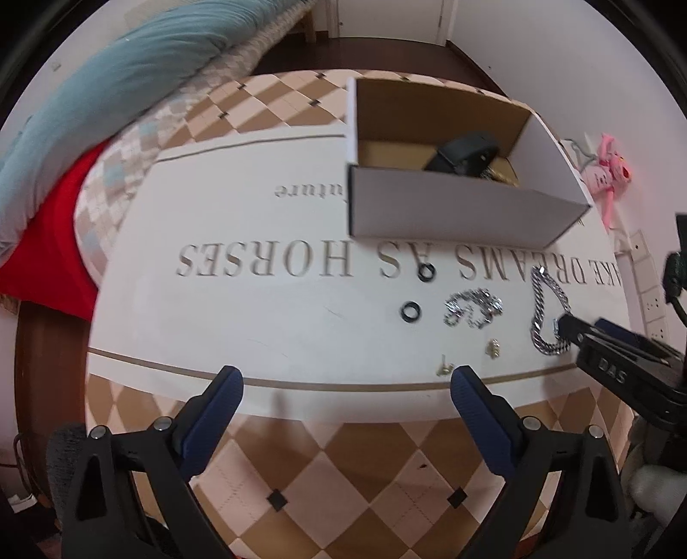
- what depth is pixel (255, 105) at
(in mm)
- Approximately 260mm.
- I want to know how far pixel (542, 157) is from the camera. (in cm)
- I'd say 16.5cm.
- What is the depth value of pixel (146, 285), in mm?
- 179mm, roughly.
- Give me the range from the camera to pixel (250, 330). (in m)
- Looks like 0.167m.
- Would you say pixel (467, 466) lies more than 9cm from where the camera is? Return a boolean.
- True
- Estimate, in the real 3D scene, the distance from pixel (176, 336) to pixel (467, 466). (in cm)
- Around 22.5cm.
